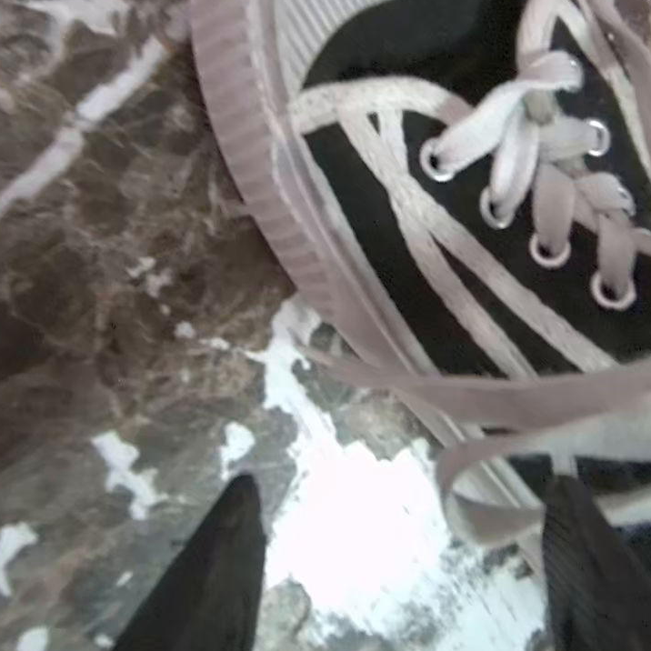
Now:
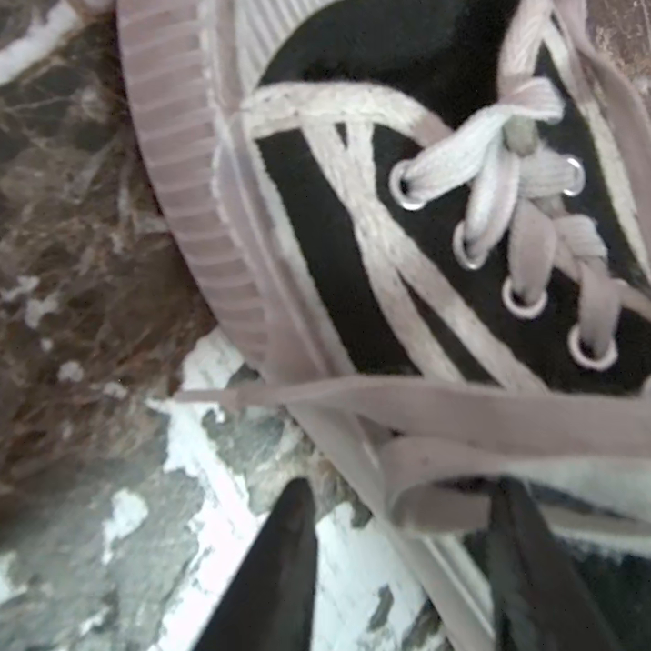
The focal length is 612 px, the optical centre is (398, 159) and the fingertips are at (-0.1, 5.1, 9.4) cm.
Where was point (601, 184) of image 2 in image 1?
[628, 142]
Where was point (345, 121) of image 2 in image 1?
[377, 111]
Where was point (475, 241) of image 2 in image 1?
[500, 203]
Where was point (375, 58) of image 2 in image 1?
[403, 53]
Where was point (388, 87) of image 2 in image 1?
[413, 77]
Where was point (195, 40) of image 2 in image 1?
[248, 59]
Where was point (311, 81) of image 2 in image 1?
[344, 80]
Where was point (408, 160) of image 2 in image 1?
[435, 138]
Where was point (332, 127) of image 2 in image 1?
[365, 118]
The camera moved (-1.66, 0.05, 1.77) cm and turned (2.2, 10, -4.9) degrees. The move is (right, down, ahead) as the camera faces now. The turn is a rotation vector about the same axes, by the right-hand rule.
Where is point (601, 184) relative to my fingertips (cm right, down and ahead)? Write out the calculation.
Match in image 1: (628, 142)
Lens distortion: small
With the camera's turn undone = (628, 142) rotated by (-2.2, -10, 4.9) degrees = (512, 180)
Shift in x = 512 - 601 = -89 px
Pixels from centre = 512 - 398 = 114 px
Depth = (focal length * move right - pixels from centre * move ahead) / shift = (612 * (-1.66) - 114 * 1.77) / (-89) = (-1015.92 - 201.78) / (-89) = -1217.7 / (-89) = 13.7 cm
Right of the camera = (x - centre x) * depth / focal length = (601 - 398) * 13.7 / 612 = 4.5 cm
Down from the camera = (y - centre y) * depth / focal length = (184 - 159) * 13.7 / 612 = 0.6 cm
Offset = (right, down, depth) - fingertips = (4.5, 0.6, 13.7) - (-0.1, 5.1, 9.4) = (4.6, -4.5, 4.3) cm
Would closing now pinch that exact spot? no
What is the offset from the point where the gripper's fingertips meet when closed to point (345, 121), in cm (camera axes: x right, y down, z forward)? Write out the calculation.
Match in image 1: (377, 111)
Lens distortion: small
With the camera's turn undone = (377, 111) rotated by (-2.2, -10, 4.9) degrees = (272, 128)
Shift in x = 272 - 345 = -73 px
Pixels from centre = 272 - 398 = -126 px
Depth = (focal length * move right - pixels from centre * move ahead) / shift = (612 * (-1.66) - (-126) * 1.77) / (-73) = (-1015.92 - (-223.02)) / (-73) = -792.9 / (-73) = 10.9 cm
Right of the camera = (x - centre x) * depth / focal length = (345 - 398) * 10.9 / 612 = -0.9 cm
Down from the camera = (y - centre y) * depth / focal length = (121 - 159) * 10.9 / 612 = -0.7 cm
Offset = (right, down, depth) - fingertips = (-0.9, -0.7, 10.9) - (-0.1, 5.1, 9.4) = (-0.8, -5.8, 1.5) cm
Would closing now pinch that exact spot? no
